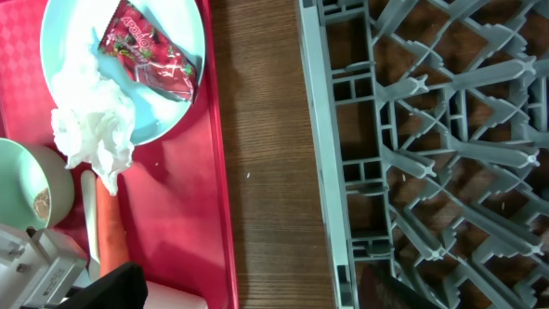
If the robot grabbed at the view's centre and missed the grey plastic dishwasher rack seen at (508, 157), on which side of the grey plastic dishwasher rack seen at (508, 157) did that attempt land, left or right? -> Left
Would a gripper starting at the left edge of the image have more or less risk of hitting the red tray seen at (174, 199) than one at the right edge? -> More
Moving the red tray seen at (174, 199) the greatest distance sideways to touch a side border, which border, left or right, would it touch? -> Right
